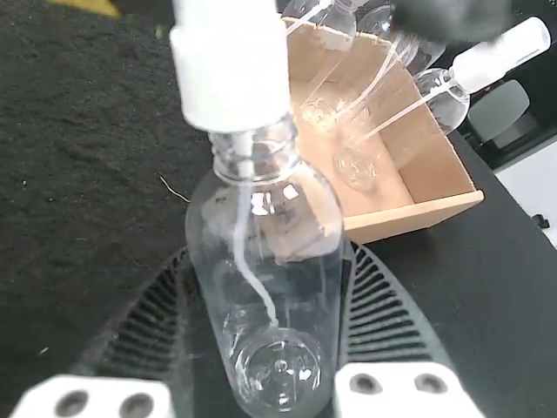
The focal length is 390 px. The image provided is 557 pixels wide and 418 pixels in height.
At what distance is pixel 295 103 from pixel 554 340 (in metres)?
0.283

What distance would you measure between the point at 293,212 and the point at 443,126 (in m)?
0.180

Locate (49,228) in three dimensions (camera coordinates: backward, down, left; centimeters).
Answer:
(-18.6, 1.1, 10.5)

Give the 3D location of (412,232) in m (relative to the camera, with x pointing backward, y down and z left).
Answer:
(-0.302, 0.021, -0.106)

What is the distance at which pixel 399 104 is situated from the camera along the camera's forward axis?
27.2 centimetres

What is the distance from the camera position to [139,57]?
10.23 inches

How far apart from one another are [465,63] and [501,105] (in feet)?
1.749

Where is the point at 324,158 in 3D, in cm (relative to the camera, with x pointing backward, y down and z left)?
(-29.2, -3.4, -3.7)

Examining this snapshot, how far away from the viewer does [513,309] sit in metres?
0.313

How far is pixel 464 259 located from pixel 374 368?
0.268 metres

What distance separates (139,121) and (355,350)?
0.196 metres

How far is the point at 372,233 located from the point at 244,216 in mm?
153

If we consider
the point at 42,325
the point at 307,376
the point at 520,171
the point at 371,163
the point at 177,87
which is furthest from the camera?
the point at 520,171

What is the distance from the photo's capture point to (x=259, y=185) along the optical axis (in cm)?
9.6

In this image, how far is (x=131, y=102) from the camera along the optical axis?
24.1 centimetres

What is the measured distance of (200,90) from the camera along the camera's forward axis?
2.99 inches

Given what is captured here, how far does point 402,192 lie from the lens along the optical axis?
316 mm

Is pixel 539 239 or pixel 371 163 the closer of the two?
pixel 371 163

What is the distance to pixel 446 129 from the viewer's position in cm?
24.3

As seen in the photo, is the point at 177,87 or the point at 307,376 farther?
the point at 177,87

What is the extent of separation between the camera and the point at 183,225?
0.218 meters

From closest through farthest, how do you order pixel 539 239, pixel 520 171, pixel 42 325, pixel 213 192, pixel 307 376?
pixel 213 192
pixel 307 376
pixel 42 325
pixel 539 239
pixel 520 171

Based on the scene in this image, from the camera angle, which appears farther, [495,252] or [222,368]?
[495,252]
